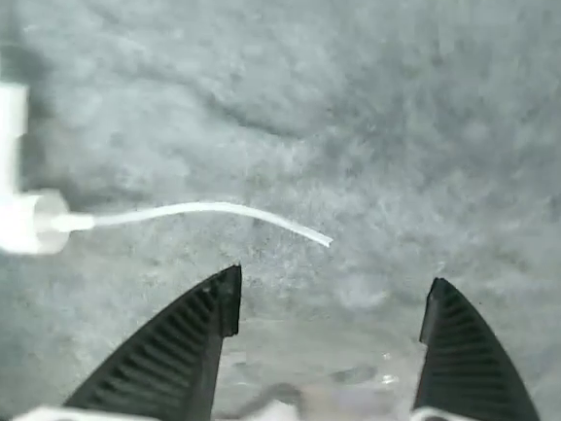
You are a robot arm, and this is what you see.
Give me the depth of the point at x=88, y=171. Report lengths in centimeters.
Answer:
It's 18.0 centimeters away.
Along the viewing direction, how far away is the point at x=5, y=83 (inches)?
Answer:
About 6.6 inches.
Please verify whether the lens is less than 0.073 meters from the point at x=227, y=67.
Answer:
No
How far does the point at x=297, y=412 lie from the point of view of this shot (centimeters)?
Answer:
Approximately 22.0 centimeters.
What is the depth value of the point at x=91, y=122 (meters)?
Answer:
It's 0.172 meters away.
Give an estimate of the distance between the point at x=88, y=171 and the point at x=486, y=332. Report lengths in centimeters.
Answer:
Close to 15.4 centimeters.
